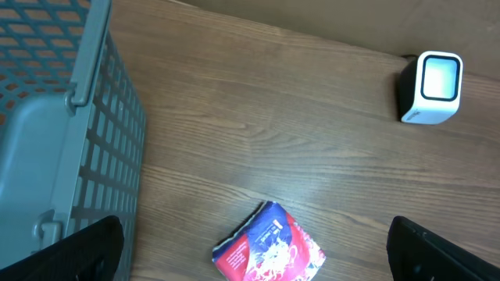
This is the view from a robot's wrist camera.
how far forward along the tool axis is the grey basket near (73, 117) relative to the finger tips 13 cm
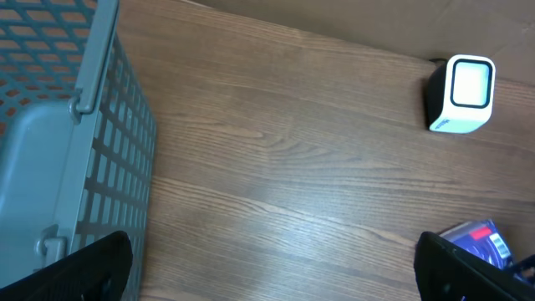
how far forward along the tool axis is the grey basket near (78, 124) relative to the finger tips 13 cm
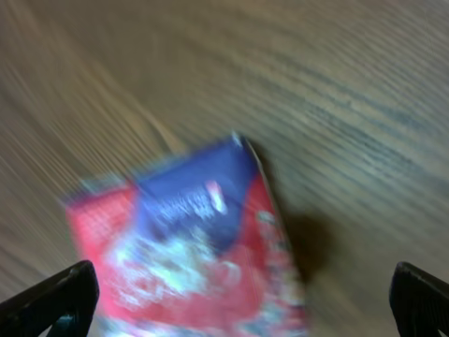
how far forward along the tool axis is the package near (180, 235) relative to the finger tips 7 cm
